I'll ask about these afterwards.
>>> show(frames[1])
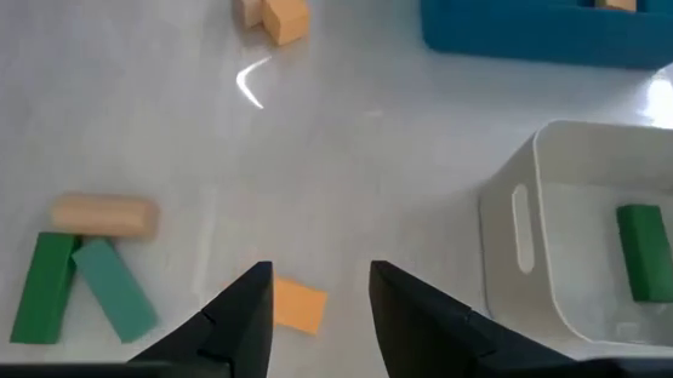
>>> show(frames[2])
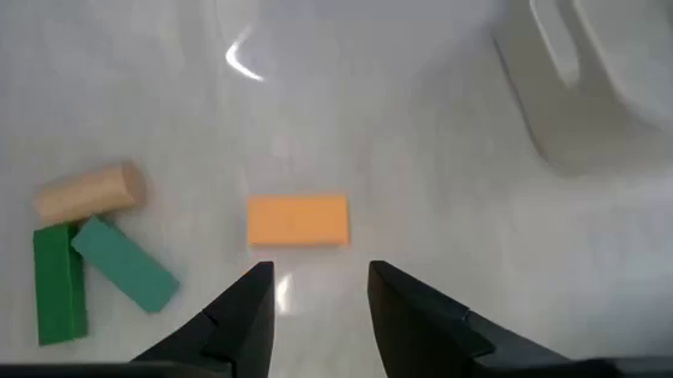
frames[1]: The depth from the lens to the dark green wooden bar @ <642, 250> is 0.288 m.
